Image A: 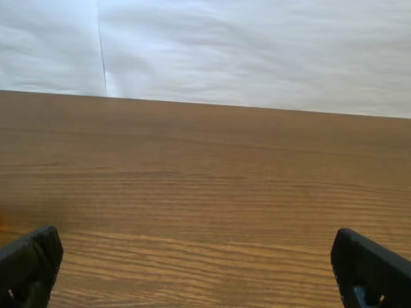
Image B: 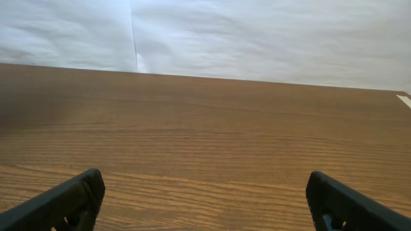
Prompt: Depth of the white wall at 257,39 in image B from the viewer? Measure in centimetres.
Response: Close to 57.0 cm.

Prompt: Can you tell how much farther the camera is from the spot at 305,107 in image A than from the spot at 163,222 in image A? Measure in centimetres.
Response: Around 31.3 cm, I think.

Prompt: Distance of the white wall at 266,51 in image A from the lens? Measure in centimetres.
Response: 57.7 cm, roughly.

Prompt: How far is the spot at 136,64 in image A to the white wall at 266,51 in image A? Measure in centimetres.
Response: approx 27.4 cm

